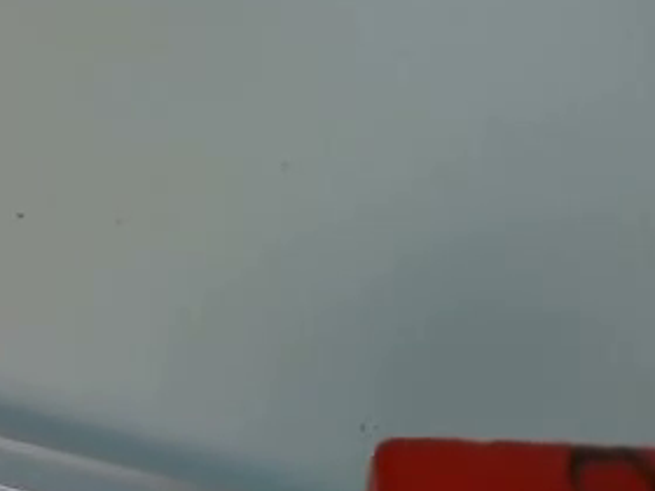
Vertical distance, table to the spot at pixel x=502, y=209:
0.000 m.
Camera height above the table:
0.192 m.
